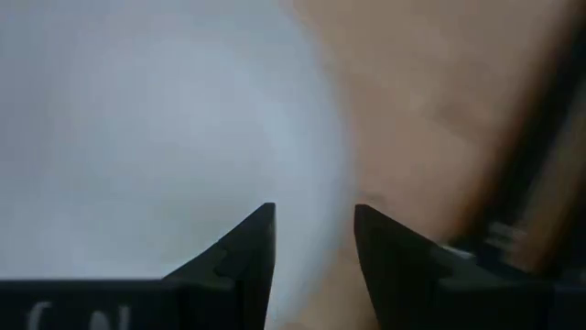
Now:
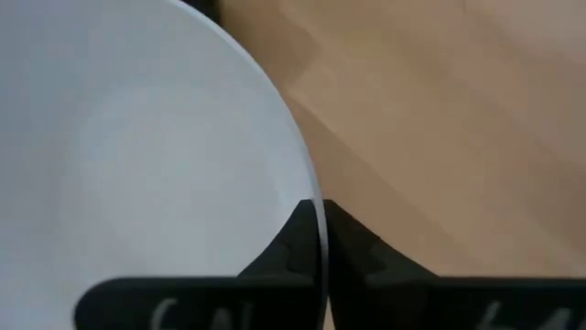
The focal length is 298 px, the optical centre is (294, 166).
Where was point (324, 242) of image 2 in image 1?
on the gripper
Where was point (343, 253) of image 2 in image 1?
on the gripper
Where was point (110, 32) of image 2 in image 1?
out of view
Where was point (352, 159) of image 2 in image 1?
out of view
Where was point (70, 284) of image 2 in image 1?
out of view
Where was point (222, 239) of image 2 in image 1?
out of view
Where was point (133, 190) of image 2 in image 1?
out of view
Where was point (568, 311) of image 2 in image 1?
on the gripper
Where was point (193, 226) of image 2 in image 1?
out of view
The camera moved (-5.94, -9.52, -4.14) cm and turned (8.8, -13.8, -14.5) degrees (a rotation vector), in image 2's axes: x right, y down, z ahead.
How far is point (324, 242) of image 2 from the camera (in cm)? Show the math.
Match in image 1: it moves with the camera, so can't triangulate
Depth: about 8.5 cm
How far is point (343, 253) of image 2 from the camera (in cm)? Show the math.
Match in image 1: it moves with the camera, so can't triangulate
Depth: about 7.5 cm
